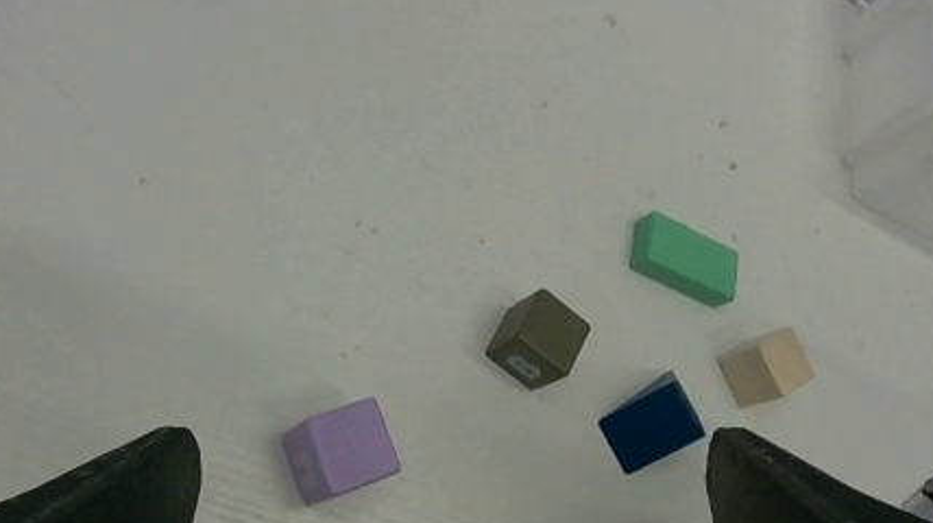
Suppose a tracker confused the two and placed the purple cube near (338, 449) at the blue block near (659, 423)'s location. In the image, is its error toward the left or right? right
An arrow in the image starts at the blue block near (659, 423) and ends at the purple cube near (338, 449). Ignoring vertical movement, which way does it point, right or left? left
